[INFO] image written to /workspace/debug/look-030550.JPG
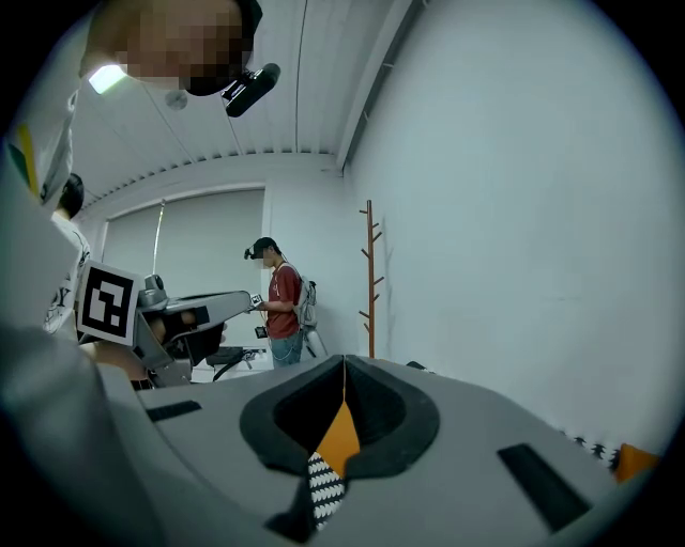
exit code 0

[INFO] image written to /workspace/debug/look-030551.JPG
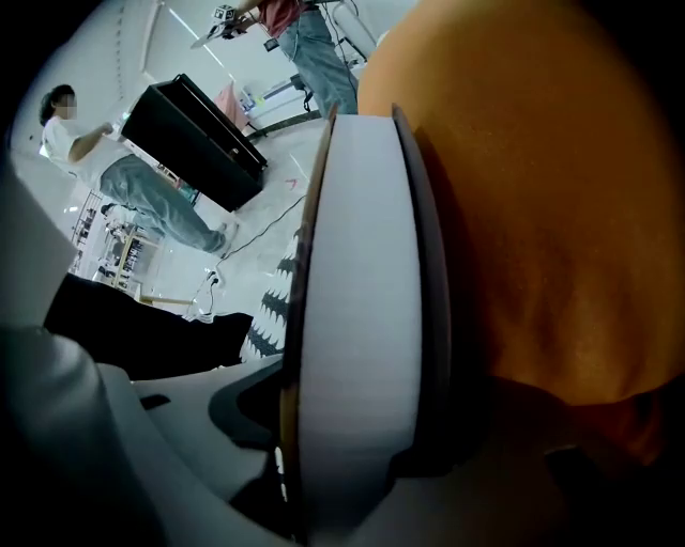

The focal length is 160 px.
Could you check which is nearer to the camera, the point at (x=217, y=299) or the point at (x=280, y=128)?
point at (x=217, y=299)
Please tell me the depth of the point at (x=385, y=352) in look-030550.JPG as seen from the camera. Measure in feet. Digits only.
4.0
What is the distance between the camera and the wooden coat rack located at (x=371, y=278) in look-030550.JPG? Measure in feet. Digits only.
3.4
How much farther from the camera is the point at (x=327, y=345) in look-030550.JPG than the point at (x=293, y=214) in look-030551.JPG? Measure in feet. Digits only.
3.1
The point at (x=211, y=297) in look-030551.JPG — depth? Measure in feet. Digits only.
2.8
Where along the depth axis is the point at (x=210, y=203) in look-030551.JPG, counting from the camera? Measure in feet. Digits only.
4.0
